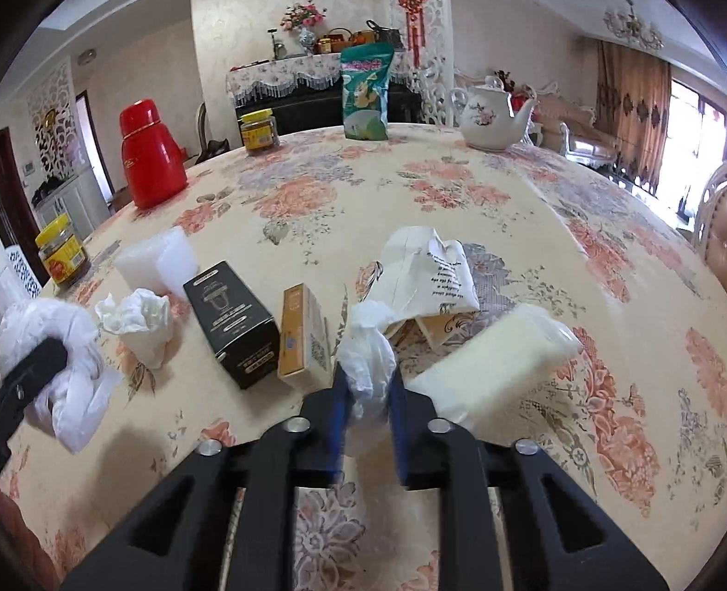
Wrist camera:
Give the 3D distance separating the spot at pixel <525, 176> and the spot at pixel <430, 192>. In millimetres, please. Straight line: 211 mm.
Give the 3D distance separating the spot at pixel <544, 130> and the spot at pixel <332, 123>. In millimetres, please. Straight line: 2649 mm.
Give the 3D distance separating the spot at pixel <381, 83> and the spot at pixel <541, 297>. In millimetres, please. Straight line: 561 mm.
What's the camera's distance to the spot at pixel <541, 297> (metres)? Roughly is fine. I'd estimate 0.19 m.
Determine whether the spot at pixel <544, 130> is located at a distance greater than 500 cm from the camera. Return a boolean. False
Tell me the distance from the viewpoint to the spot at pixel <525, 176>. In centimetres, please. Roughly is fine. Maybe 40 cm.
